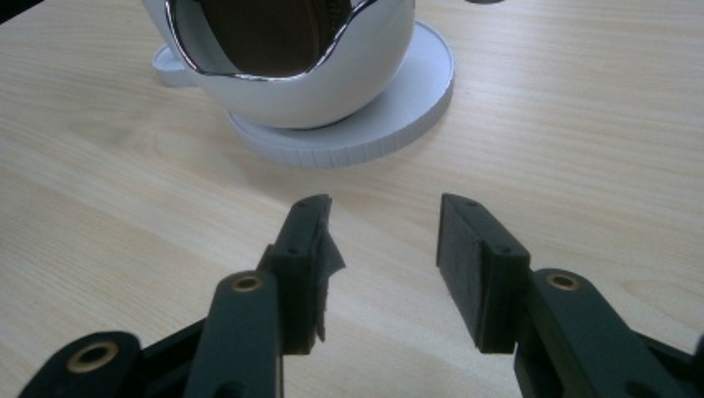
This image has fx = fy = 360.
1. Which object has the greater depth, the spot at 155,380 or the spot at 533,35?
the spot at 533,35
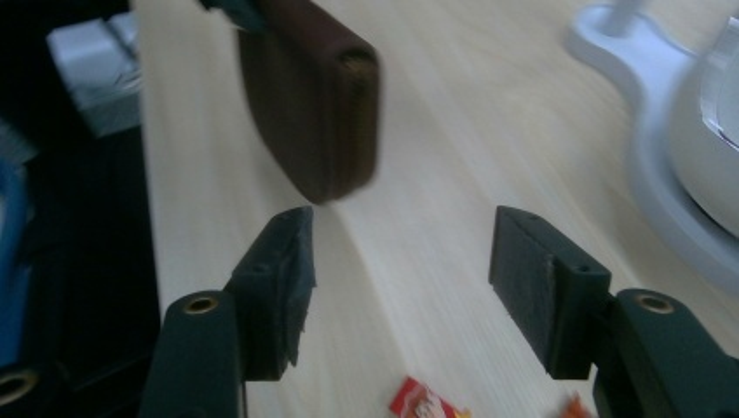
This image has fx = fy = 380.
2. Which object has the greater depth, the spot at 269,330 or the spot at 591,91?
the spot at 591,91
